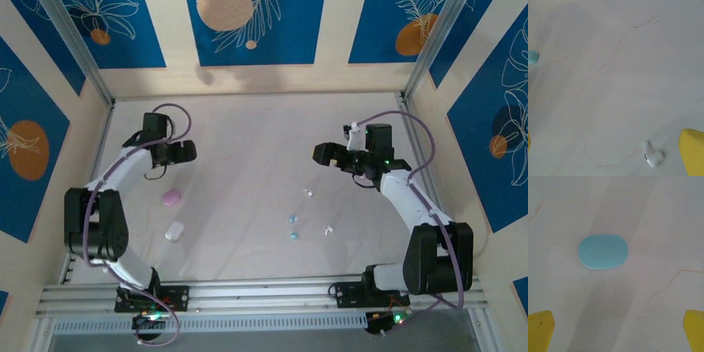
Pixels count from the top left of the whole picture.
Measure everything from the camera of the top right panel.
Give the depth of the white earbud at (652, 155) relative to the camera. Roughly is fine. 22 cm
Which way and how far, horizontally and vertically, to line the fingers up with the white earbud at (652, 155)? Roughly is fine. right 7 cm / down 12 cm
